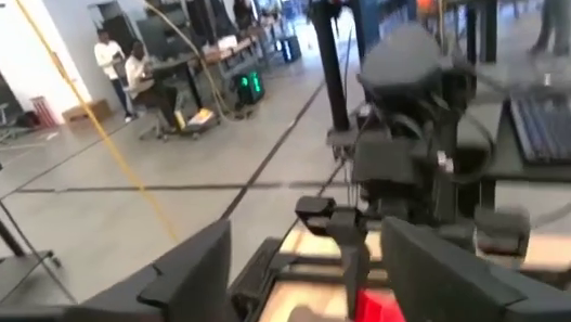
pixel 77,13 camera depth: 566.0 cm
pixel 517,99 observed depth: 109.6 cm
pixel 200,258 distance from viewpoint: 7.6 cm
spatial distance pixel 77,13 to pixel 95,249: 475.0 cm
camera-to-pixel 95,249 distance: 267.4 cm
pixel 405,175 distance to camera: 27.2 cm
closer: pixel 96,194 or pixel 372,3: pixel 372,3
